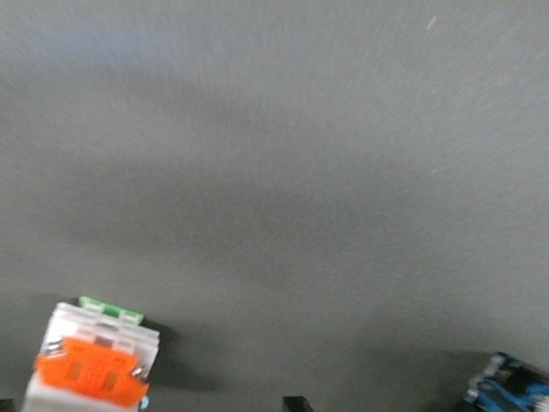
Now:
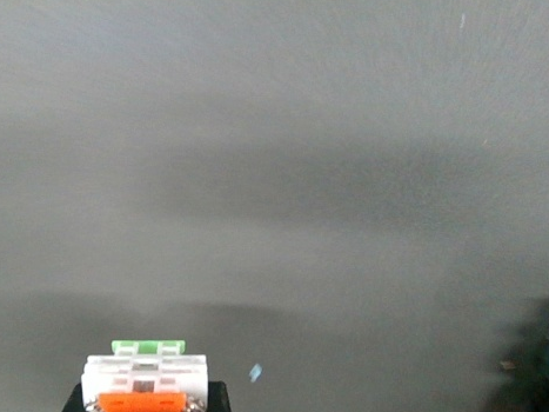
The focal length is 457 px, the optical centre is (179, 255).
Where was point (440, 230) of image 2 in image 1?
[371, 263]
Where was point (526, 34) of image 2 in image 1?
[492, 54]
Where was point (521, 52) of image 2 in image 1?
[485, 73]
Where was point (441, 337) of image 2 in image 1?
[356, 384]
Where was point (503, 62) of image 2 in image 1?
[465, 82]
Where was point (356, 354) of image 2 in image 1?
[261, 394]
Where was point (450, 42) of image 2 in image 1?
[413, 46]
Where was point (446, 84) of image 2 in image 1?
[401, 94]
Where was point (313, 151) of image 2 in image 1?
[241, 147]
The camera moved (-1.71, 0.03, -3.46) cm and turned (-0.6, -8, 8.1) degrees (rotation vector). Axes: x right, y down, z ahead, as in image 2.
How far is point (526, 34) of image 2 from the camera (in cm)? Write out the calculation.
In image 1: (492, 54)
Lens distortion: small
With the camera's turn undone = (492, 54) rotated by (0.6, 8, -8.1) degrees = (561, -27)
Parallax in y = -27 - 34 = -61 px
Pixels from centre = -27 - 255 = -282 px
Depth = (focal length * move down - pixels from centre * move ahead) / parallax = (457 * 0.03 - (-282) * (-3.46)) / (-61) = (13.71 - 975.72) / (-61) = -962.01 / (-61) = 15.8 cm
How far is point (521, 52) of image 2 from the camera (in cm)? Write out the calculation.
In image 1: (485, 73)
Lens distortion: small
With the camera's turn undone = (485, 73) rotated by (0.6, 8, -8.1) degrees = (555, -4)
Parallax in y = -4 - 52 = -56 px
Pixels from centre = -4 - 255 = -259 px
Depth = (focal length * move down - pixels from centre * move ahead) / parallax = (457 * 0.03 - (-259) * (-3.46)) / (-56) = (13.71 - 896.14) / (-56) = -882.43 / (-56) = 15.8 cm
